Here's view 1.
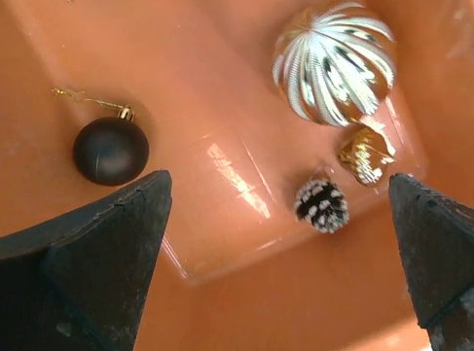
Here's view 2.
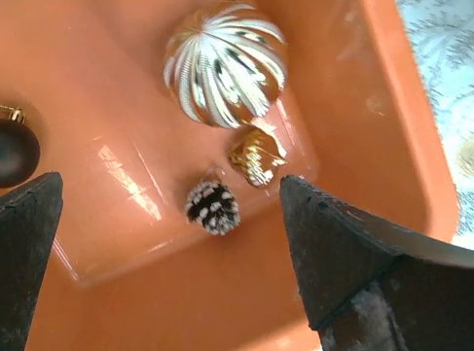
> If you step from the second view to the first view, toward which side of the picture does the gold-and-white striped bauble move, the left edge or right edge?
Right edge
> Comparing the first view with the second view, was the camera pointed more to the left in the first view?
Yes
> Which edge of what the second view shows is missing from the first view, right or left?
Right
